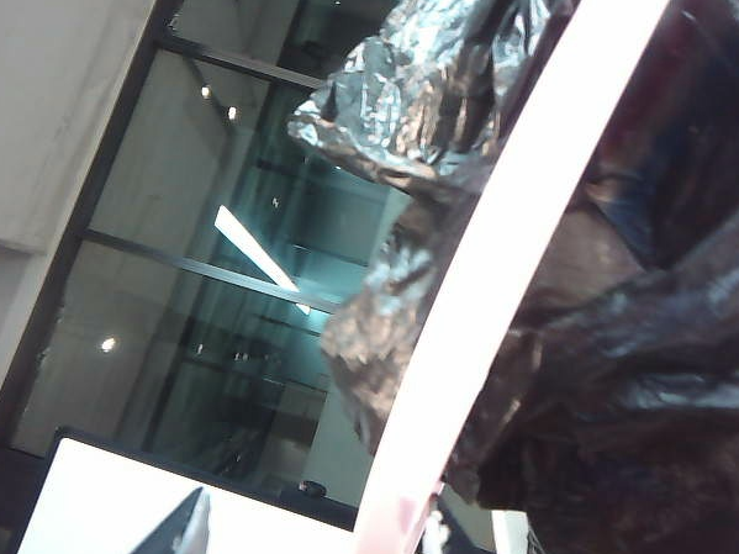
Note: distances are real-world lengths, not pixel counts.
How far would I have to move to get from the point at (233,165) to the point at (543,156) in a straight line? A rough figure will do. Roughly 3.6 m.
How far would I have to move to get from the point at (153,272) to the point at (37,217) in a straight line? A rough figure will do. Roughly 0.9 m.
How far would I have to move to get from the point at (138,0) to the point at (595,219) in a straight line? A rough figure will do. Roughly 3.0 m.
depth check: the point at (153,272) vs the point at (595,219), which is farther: The point at (153,272).
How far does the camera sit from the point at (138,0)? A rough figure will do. Roughly 2.6 m.
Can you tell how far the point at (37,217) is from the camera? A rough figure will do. Roughly 2.4 m.
